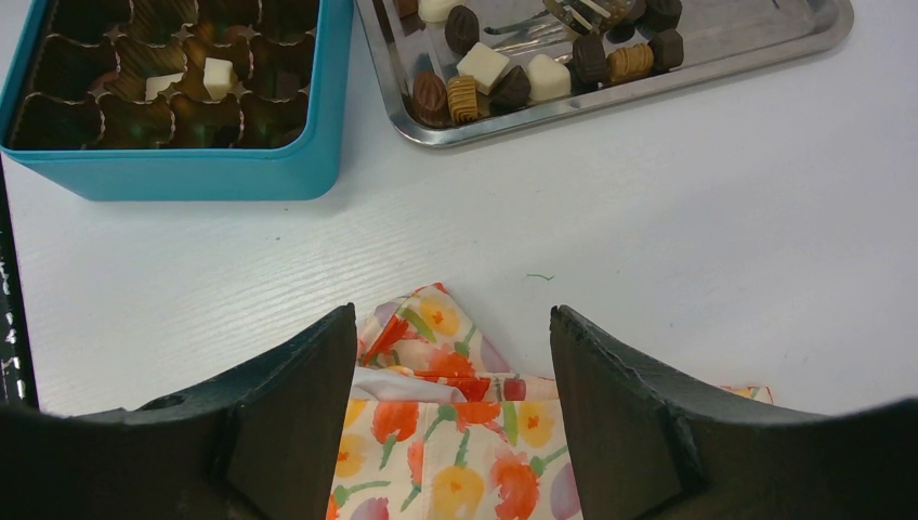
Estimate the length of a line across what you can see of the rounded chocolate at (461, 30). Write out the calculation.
True span ≈ 2.5 cm
Endpoints: (444, 30), (479, 30)
Span in pixels = 479 − 444 = 35 px
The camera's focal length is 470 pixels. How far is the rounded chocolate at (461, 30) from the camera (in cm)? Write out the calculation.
Distance from the camera = focal length × true span ÷ span in pixels = 470 × 2.5 ÷ 35 = 33.6 cm
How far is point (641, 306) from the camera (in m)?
0.290
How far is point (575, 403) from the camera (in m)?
0.117
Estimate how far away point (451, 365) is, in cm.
26.7
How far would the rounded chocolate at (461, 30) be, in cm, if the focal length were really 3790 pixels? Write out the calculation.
Distance from the camera = focal length × true span ÷ span in pixels = 3790 × 2.5 ÷ 35 = 270.7 cm
